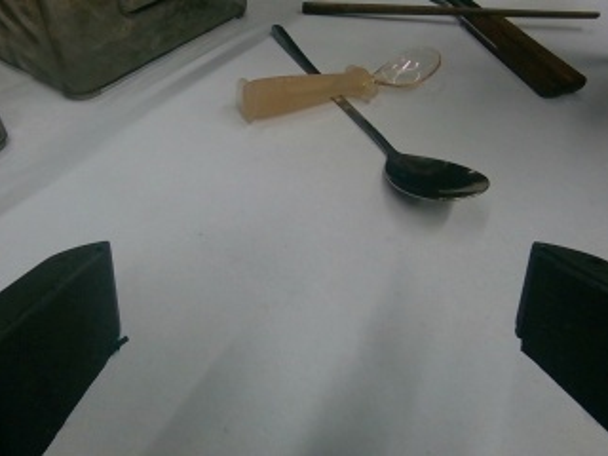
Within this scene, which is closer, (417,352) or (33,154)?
(417,352)

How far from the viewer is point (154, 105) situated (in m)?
0.206

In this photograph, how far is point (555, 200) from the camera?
209 millimetres

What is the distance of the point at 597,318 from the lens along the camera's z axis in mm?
72

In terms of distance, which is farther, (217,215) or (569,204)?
(569,204)

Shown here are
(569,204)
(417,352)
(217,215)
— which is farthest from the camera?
(569,204)

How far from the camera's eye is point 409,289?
16.0cm

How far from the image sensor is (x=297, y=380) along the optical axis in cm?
13.0

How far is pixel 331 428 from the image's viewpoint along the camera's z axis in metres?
0.123

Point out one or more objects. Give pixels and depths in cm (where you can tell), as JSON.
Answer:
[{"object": "metal spoon", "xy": [432, 175], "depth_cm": 18.4}, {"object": "translucent plastic spoon", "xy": [333, 86], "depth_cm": 22.7}, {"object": "thin stick", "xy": [447, 10]}, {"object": "dark wooden handle", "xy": [521, 57], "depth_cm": 29.0}]

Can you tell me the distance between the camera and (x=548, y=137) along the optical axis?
0.802ft

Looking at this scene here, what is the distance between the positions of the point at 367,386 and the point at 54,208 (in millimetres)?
134

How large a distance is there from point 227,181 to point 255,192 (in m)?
0.014

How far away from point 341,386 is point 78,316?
0.087m

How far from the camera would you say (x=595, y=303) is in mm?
72

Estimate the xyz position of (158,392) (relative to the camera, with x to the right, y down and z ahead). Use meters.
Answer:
(-0.043, 0.049, 0.120)

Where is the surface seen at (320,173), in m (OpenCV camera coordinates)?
(0.007, -0.025, 0.194)

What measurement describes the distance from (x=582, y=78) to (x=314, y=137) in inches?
7.59
